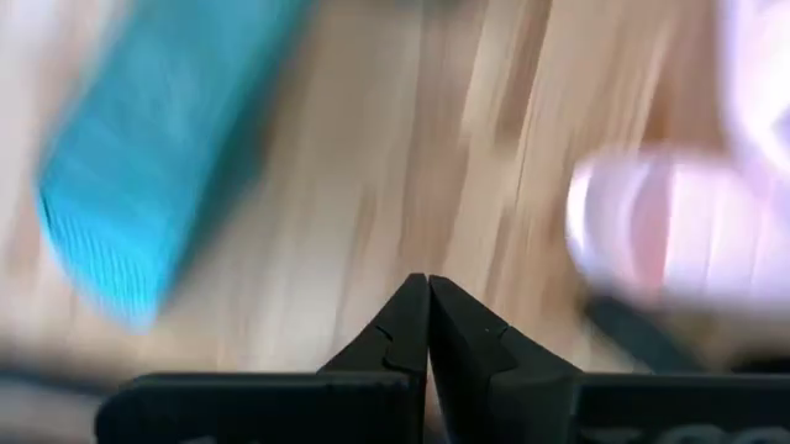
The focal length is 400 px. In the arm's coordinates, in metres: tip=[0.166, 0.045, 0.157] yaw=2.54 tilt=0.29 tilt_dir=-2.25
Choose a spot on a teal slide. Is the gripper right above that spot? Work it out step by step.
Teal slide: at (152, 160)
Spot straight below the gripper: (408, 237)
Gap right in the image ≈ -0.153 m
Gap up in the image ≈ 0.051 m
Image right, in the arm's axes = (cos(yaw), sin(yaw)) = (cos(2.54), sin(2.54)) = (-0.824, 0.566)
Image up, in the arm's axes = (-sin(yaw), cos(yaw)) = (-0.566, -0.824)
Move = gap right × image right + gap up × image up = -0.153 × (-0.824, 0.566) + 0.051 × (-0.566, -0.824) = (0.097, -0.129) m
Goal = tip + move = (0.166, 0.045) + (0.097, -0.129) = (0.263, -0.084) m
Distance to move = √(0.097² + (-0.129)²) = 0.161 m
Lined up (within 0.02 m)? 0.161 ≥ 0.02, so no
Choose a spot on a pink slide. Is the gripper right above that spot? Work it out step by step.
Pink slide: at (679, 216)
Spot straight below the gripper: (408, 237)
Gap right in the image ≈ 0.202 m
Gap up in the image ≈ 0.014 m
Image right, in the arm's axes = (cos(yaw), sin(yaw)) = (cos(2.54), sin(2.54)) = (-0.824, 0.566)
Image up, in the arm's axes = (-sin(yaw), cos(yaw)) = (-0.566, -0.824)
Move = gap right × image right + gap up × image up = 0.202 × (-0.824, 0.566) + 0.014 × (-0.566, -0.824) = (-0.174, 0.103) m
Goal = tip + move = (0.166, 0.045) + (-0.174, 0.103) = (-0.008, 0.148) m
Distance to move = √((-0.174)² + 0.103²) = 0.202 m
Lined up (within 0.02 m)? 0.202 ≥ 0.02, so no
